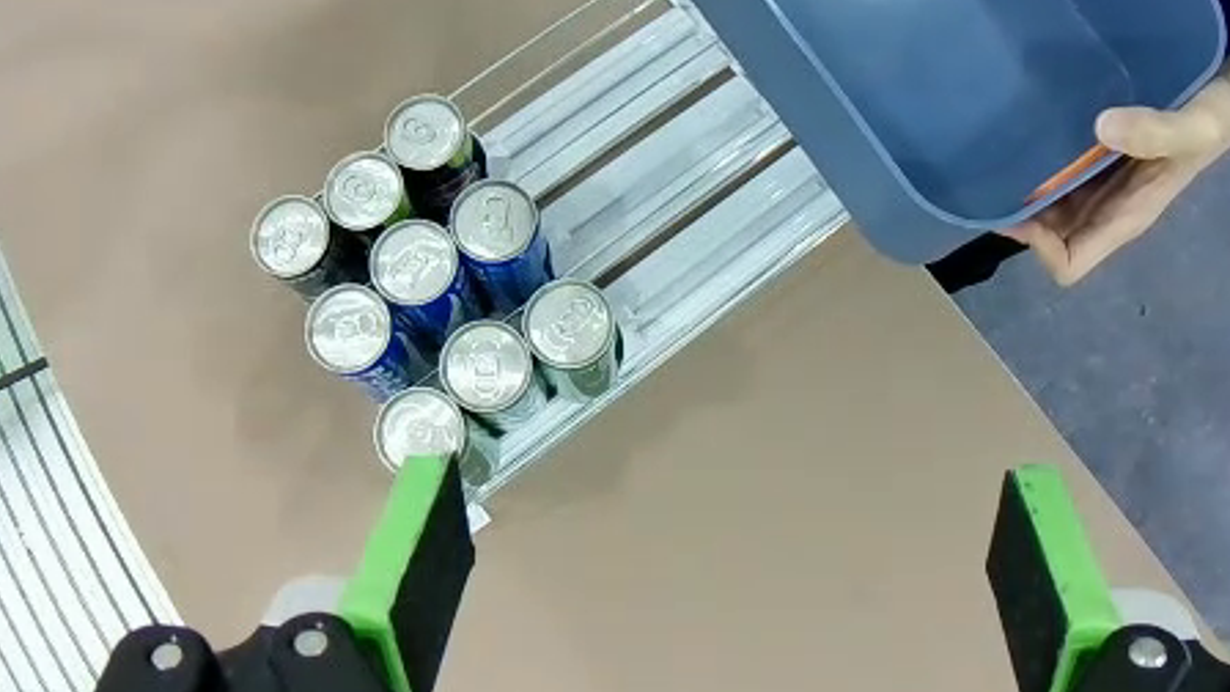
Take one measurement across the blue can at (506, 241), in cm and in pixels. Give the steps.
Physical size: about 4.6 cm
Opposite edges: (466, 260), (538, 228)
Size in pixels = sqrt((538 - 466)^2 + (260 - 228)^2) = 79 px
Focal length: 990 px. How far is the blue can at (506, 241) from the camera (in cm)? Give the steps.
Distance = focal length * physical size / size in pixels = 990 * 4.6 / 79 = 57.6 cm
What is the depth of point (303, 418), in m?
0.651
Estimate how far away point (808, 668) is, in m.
0.619
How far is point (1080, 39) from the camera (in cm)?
52.4
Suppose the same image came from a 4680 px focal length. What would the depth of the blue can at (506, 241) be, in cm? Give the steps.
Distance = focal length * physical size / size in pixels = 4680 * 4.6 / 79 = 272.5 cm
